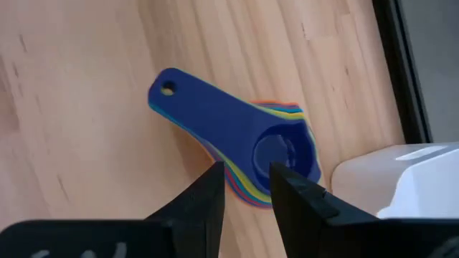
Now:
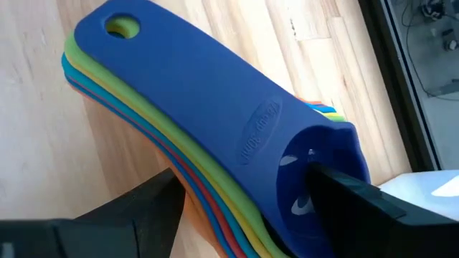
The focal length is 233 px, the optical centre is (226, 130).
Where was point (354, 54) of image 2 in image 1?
[359, 46]
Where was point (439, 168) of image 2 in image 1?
[429, 142]
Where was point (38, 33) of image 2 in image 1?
[138, 56]
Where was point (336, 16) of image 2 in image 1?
[345, 13]
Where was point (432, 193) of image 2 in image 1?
[396, 158]
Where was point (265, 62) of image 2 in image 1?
[279, 61]
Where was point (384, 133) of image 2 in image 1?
[381, 112]
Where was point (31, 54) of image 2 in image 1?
[136, 69]
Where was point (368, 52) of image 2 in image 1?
[375, 43]
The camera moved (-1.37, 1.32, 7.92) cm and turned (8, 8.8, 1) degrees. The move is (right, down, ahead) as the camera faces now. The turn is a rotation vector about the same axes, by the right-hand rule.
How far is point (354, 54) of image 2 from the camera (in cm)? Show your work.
In image 1: (359, 46)
Lens distortion: small
With the camera's turn undone = (359, 46) rotated by (-8, -8.8, -1) degrees = (310, 84)
Shift in x = 310 − 354 = -44 px
Pixels from centre = 310 − 226 = 84 px
Depth = (focal length × move right − pixels from centre × move ahead) / shift = (233 × (-1.37) − 84 × 7.92) / (-44) = (-319.21 − 665.28) / (-44) = -984.49 / (-44) = 22.4 cm
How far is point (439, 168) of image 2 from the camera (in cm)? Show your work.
In image 1: (429, 142)
Lens distortion: small
With the camera's turn undone = (429, 142) rotated by (-8, -8.8, -1) degrees = (376, 169)
Shift in x = 376 − 439 = -63 px
Pixels from centre = 376 − 226 = 150 px
Depth = (focal length × move right − pixels from centre × move ahead) / shift = (233 × (-1.37) − 150 × 7.92) / (-63) = (-319.21 − 1188) / (-63) = -1507.21 / (-63) = 23.9 cm
